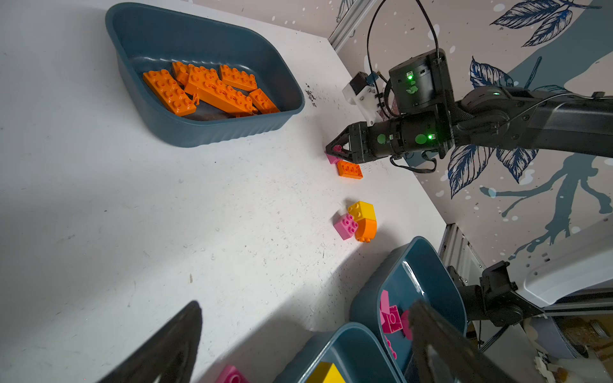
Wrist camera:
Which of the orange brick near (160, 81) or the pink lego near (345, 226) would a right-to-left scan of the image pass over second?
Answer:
the orange brick
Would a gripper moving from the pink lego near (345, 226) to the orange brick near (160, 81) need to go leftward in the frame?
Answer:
yes
